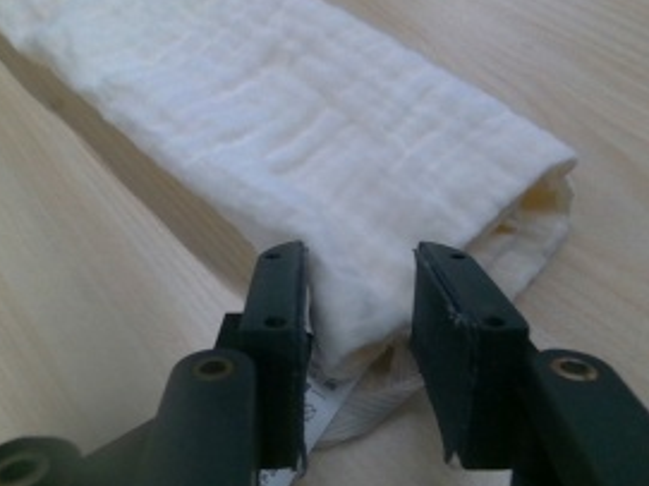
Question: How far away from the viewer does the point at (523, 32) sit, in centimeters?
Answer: 17.8 cm

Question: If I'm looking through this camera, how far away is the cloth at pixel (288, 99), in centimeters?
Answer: 13.6 cm

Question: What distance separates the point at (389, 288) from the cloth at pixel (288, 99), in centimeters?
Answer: 6.4 cm

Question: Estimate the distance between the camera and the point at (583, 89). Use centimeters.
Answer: 16.2 cm

